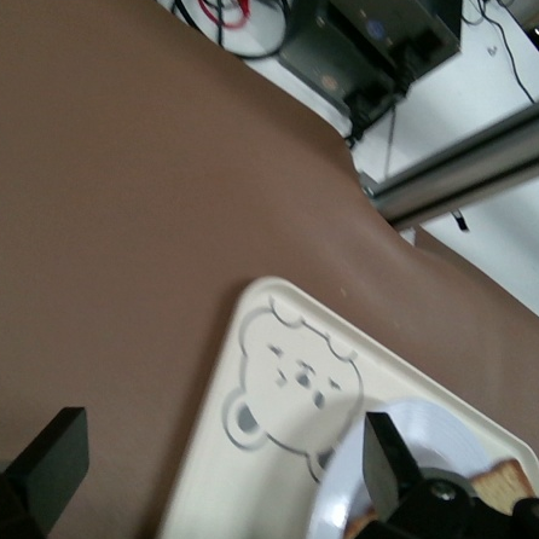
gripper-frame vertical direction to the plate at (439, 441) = down
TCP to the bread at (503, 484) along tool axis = 4.9 inches
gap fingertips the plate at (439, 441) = 9.6 inches
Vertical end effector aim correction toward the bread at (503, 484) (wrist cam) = down
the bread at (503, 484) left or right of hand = right
